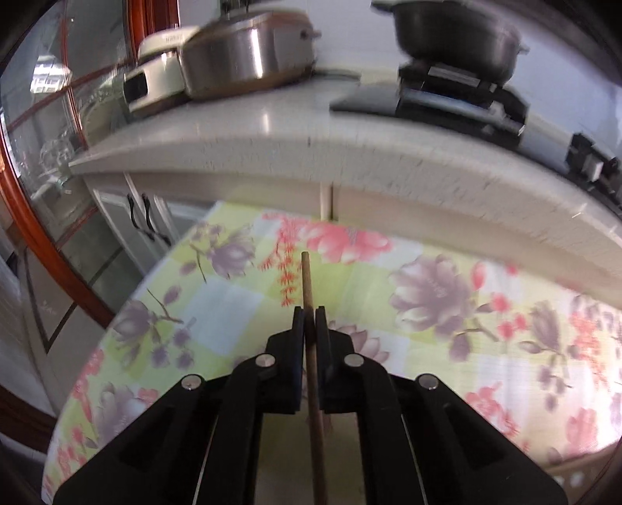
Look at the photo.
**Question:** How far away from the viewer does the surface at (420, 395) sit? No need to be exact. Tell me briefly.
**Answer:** Maybe 6 centimetres.

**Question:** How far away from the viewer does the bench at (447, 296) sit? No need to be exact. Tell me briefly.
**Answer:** Maybe 17 centimetres.

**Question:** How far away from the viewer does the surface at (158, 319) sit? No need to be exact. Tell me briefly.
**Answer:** Maybe 17 centimetres.

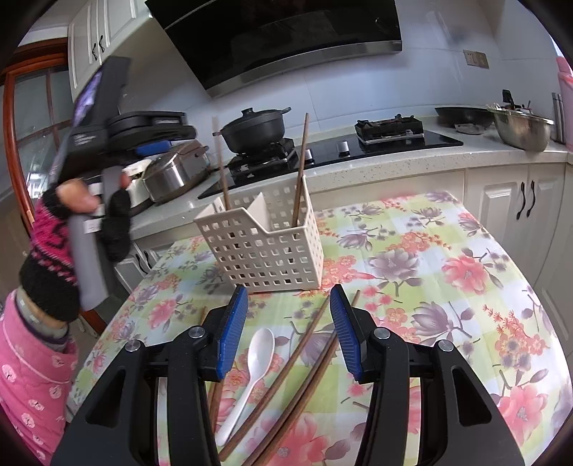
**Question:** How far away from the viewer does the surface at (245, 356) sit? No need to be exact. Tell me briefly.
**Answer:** Maybe 25 centimetres.

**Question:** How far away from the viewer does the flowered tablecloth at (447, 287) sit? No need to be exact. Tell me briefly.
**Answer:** Maybe 23 centimetres.

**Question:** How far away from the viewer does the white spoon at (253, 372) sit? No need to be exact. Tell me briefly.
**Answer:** Maybe 22 centimetres.

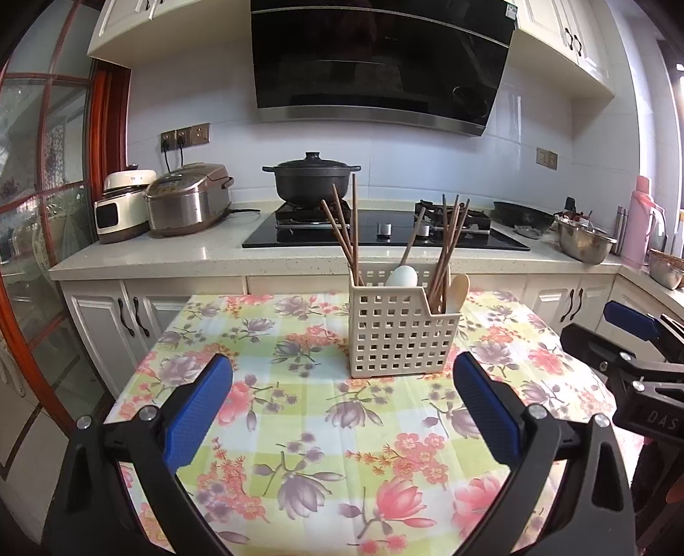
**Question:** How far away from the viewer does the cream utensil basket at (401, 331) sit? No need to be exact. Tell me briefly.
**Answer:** Maybe 33 centimetres.

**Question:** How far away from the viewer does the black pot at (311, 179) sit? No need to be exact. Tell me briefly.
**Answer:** Maybe 69 centimetres.

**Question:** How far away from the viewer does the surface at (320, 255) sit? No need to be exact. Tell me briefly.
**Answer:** Maybe 56 centimetres.

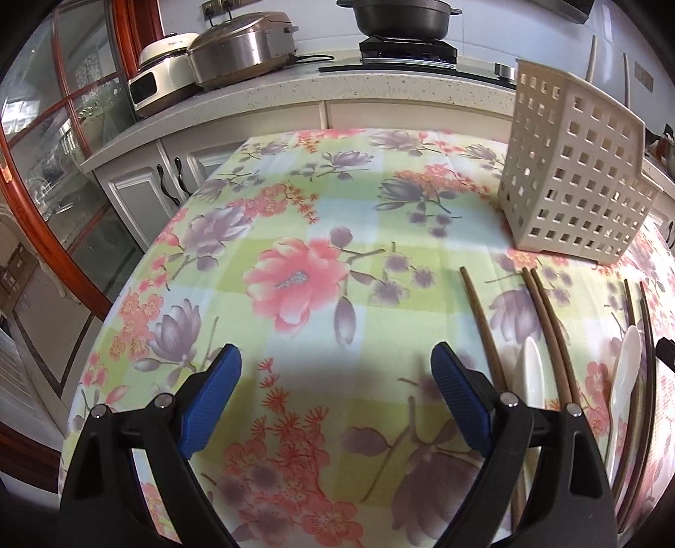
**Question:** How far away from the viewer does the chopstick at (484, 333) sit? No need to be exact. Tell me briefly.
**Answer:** Maybe 14 centimetres.

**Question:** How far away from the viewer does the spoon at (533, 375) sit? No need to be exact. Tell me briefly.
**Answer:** Maybe 10 centimetres.

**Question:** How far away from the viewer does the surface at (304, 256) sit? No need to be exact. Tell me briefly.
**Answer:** Maybe 20 centimetres.

